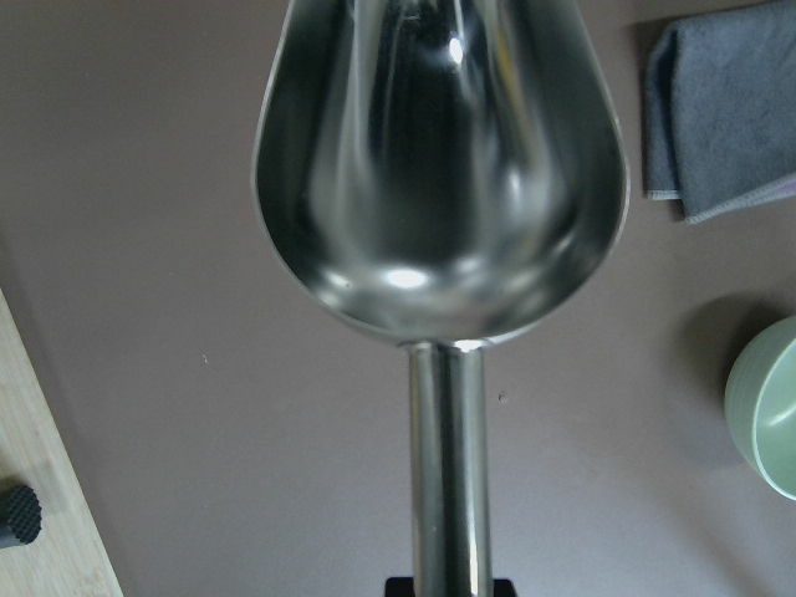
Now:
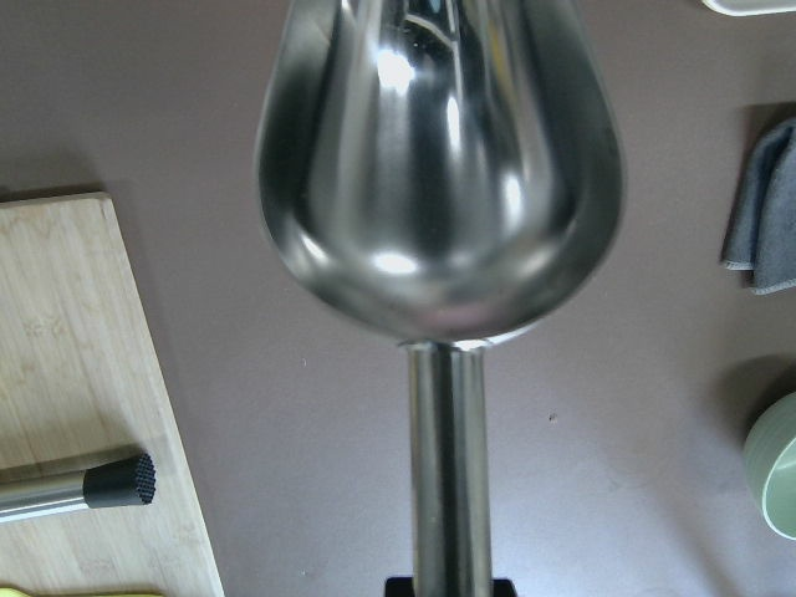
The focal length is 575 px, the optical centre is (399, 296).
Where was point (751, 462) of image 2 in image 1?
[734, 415]
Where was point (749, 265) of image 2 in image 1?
[675, 193]
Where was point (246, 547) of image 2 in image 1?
out of view
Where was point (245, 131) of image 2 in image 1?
[102, 102]
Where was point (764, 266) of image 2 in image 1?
[690, 190]
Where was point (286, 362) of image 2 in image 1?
[184, 361]
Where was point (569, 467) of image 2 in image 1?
[534, 455]
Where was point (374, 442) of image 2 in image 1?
[302, 448]
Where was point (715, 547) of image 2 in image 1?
[729, 539]
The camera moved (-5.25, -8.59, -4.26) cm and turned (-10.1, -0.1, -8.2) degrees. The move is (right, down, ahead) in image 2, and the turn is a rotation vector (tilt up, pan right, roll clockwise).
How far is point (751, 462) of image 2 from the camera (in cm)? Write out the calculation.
Match in image 1: (734, 415)
Lens distortion: small
Corrected for the turn = (734, 415) rotated by (10.1, 0.1, 8.2) degrees = (713, 357)
Shift in y = 357 - 462 = -105 px
Pixels from centre = 357 - 296 = 61 px
Depth = (focal length × move down - pixels from centre × move ahead) / shift = (575 × (-8.59) - 61 × (-4.26)) / (-105) = (-4939.25 - (-259.86)) / (-105) = -4679.39 / (-105) = 44.6 cm
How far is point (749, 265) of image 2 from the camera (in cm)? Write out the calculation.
Match in image 1: (675, 193)
Lens distortion: small
Corrected for the turn = (675, 193) rotated by (10.1, 0.1, 8.2) degrees = (708, 127)
Shift in y = 127 - 265 = -138 px
Pixels from centre = 127 - 296 = -169 px
Depth = (focal length × move down - pixels from centre × move ahead) / shift = (575 × (-8.59) - (-169) × (-4.26)) / (-138) = (-4939.25 - 719.94) / (-138) = -5659.19 / (-138) = 41.0 cm
